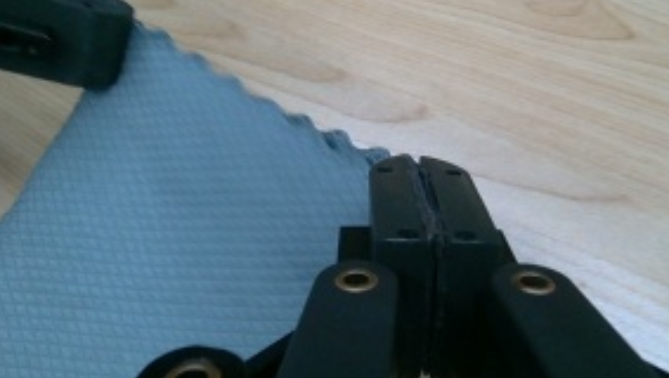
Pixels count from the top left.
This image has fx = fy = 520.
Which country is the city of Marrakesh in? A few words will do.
Morocco
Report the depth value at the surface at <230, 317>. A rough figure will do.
11 centimetres
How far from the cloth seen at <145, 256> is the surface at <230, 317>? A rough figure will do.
3 centimetres
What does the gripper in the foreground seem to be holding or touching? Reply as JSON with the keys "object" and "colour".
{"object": "cloth", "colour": "blue"}
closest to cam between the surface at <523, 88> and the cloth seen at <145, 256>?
the cloth seen at <145, 256>
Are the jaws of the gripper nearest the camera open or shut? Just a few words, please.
Shut, or very nearly
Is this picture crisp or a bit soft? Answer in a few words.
A bit soft and grainy
